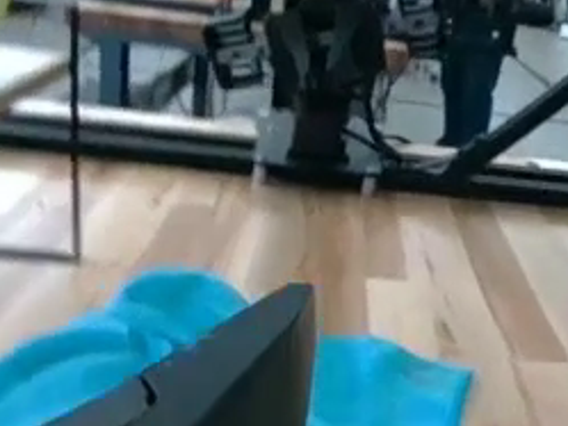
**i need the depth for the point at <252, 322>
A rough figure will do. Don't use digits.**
nine centimetres

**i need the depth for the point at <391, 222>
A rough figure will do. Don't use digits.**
sixty-seven centimetres

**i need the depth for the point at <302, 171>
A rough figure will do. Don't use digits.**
seventy-three centimetres

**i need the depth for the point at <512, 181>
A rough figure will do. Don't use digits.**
seventy-six centimetres

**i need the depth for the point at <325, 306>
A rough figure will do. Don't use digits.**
fifty-two centimetres

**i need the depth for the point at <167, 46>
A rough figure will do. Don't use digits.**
one hundred seventy-five centimetres

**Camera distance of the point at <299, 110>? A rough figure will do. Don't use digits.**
seventy-five centimetres

